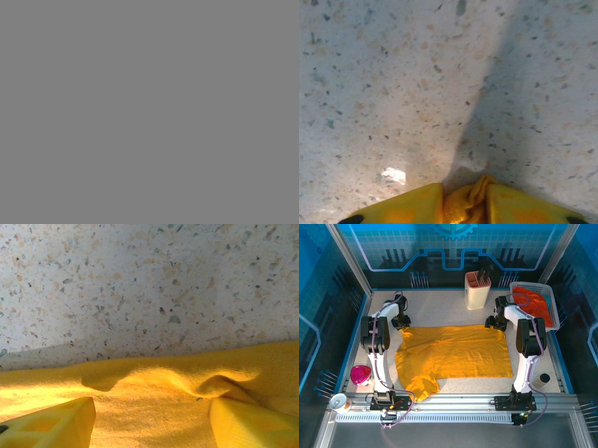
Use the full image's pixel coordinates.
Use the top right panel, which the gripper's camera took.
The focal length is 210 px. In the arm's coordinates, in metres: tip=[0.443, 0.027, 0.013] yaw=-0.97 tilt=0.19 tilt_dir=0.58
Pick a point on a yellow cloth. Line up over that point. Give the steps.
Yellow cloth: pixel (465, 217)
Going straight down, the gripper lands at: (464, 194)
Error right in the image ≈ 0.001 m
Error up in the image ≈ -0.004 m
Image right, in the arm's axes = (cos(yaw), sin(yaw)) = (cos(-0.97), sin(-0.97)) = (0.565, -0.825)
Image up, in the arm's axes = (-sin(yaw), cos(yaw)) = (0.825, 0.565)
Move = error right × image right + error up × image up = 0.001 × (0.565, -0.825) + (-0.004) × (0.825, 0.565) = (-0.003, -0.003) m
New position = tip + move = (0.443, 0.027) + (-0.003, -0.003) = (0.440, 0.024) m
Distance to move = √((-0.003)² + (-0.003)²) = 0.004 m
Lined up before the move (within 0.02 m)? 0.004 < 0.02, so yes
